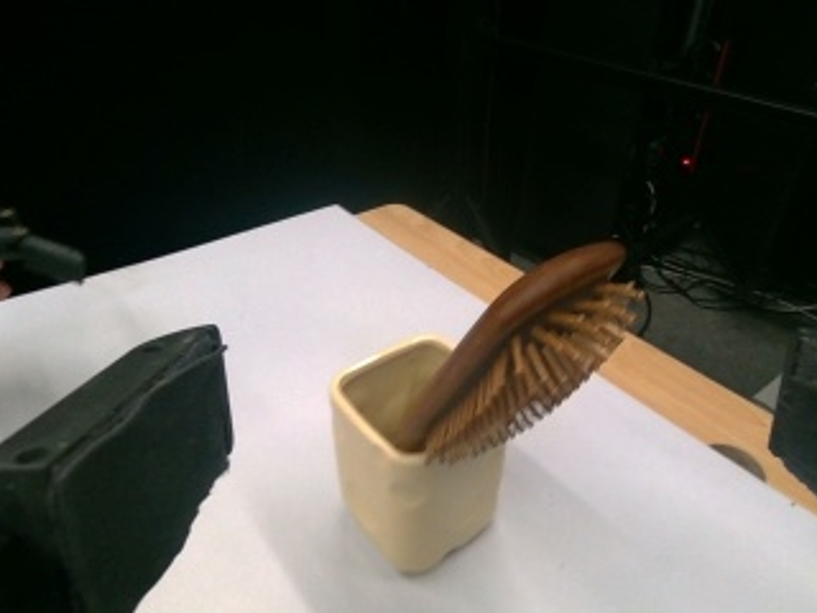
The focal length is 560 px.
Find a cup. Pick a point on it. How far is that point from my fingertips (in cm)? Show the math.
Where the fingertips would meet: pixel (494, 349), depth ≈ 11.2 cm
Cup: pixel (422, 504), depth ≈ 28.5 cm
Forward = object depth − fingertip depth = 28.5 − 11.2 = 17.3 cm
Right of the fingertips ≈ -2.3 cm
Down from the fingertips ≈ 9.3 cm
Distance = √(forward² + right² + down²) = √(17.3² + (-2.3)² + 9.3²) = 19.8 cm
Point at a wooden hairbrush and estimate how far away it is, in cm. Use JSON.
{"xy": [545, 338], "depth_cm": 21.1}
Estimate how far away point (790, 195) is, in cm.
141.9
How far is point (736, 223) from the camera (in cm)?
173.0
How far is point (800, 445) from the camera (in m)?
0.082
